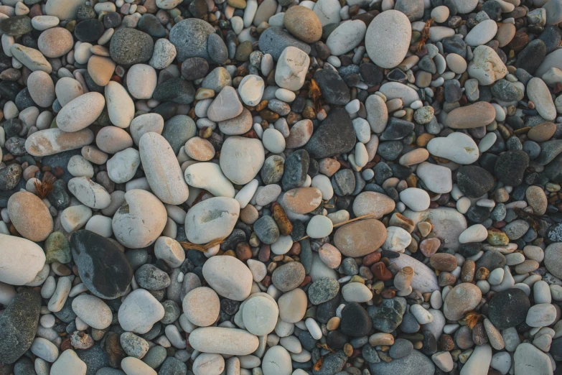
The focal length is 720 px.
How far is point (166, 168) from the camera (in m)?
0.645
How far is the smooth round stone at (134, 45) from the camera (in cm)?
66.4
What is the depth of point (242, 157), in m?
0.657
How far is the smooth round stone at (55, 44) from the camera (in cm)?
66.4
